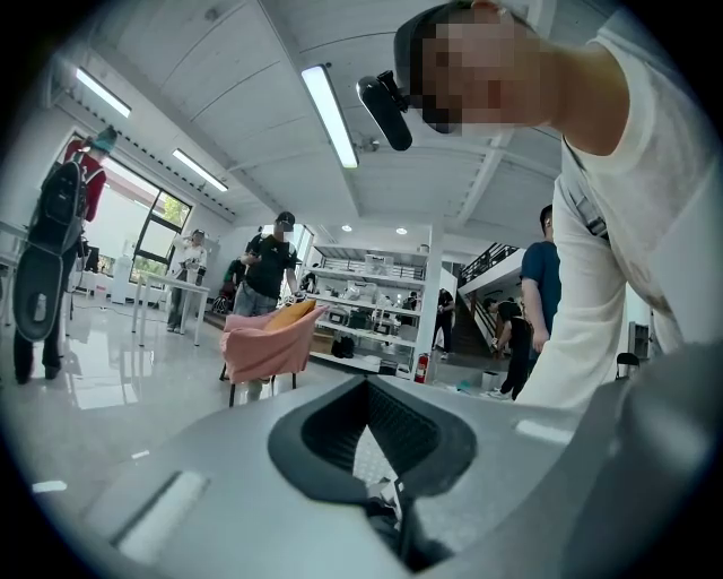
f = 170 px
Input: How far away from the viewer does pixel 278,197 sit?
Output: It's 3.07 meters away.
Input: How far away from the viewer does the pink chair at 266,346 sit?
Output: It's 0.96 meters away.
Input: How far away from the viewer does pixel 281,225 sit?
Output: It's 1.44 meters away.
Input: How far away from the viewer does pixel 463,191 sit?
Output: It's 2.11 meters away.
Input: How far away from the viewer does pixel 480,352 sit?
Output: It's 4.44 meters away.
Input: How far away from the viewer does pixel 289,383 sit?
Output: It's 1.64 meters away.
